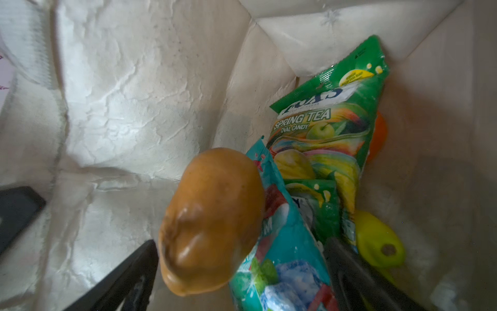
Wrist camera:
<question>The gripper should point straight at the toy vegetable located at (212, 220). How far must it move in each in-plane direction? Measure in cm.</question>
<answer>1.4 cm left; 1.5 cm up</answer>
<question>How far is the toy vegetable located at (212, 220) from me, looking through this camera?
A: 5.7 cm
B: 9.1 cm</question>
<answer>B</answer>
